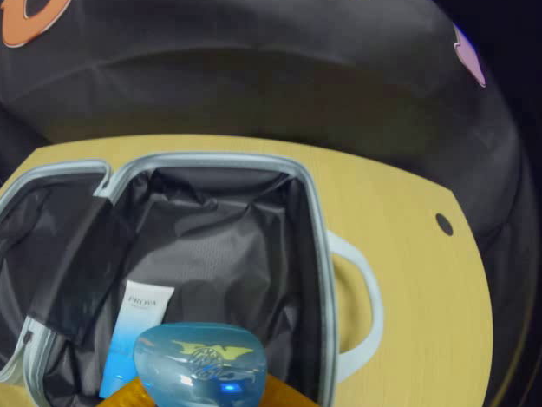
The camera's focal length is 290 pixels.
When the open suitcase seen at (320, 278) and the blue bottle seen at (200, 376) are compared by distance to the camera, the closer is the blue bottle.
Of the point at (251, 362) and the point at (354, 136), nearest the camera position is the point at (251, 362).
Measured from the camera, the farther of the point at (271, 303) and the point at (285, 124) is the point at (285, 124).
The camera sees the point at (302, 285) at a depth of 26.2 cm.
